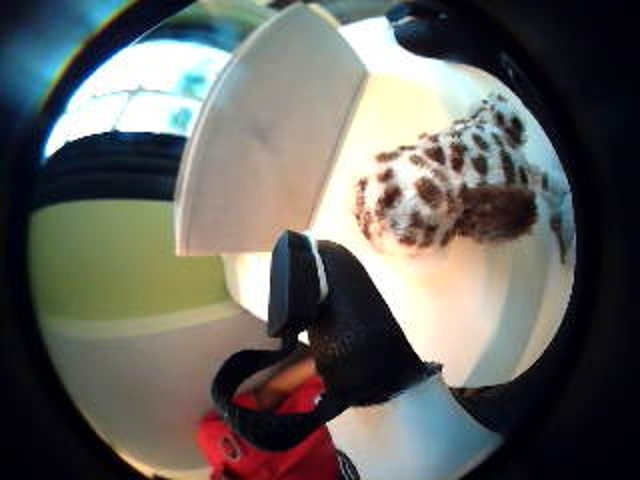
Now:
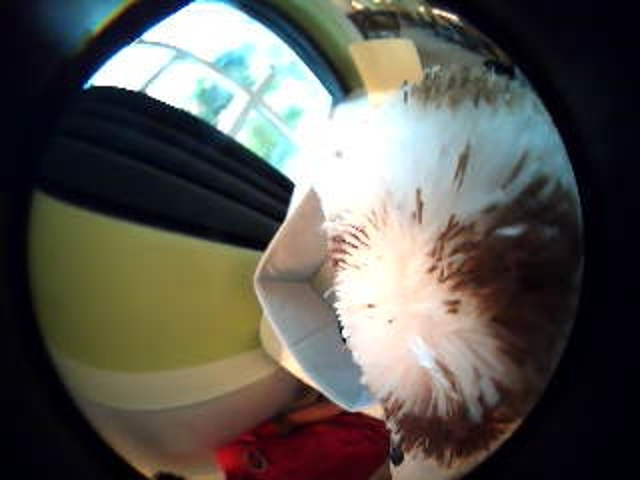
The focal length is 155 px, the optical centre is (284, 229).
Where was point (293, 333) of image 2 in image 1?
[191, 228]
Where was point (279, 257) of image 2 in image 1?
[193, 181]
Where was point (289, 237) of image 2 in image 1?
[194, 161]
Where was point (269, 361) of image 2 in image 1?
[237, 308]
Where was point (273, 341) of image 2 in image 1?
[236, 284]
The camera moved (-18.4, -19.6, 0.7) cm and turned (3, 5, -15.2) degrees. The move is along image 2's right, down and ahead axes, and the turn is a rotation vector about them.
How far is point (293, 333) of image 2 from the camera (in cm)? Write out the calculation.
In image 1: (191, 228)
Lens distortion: too large to triangulate
Depth by eye ≈ 21.5 cm
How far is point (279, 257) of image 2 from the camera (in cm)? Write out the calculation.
In image 1: (193, 181)
Lens distortion: too large to triangulate
Depth by eye ≈ 28.7 cm
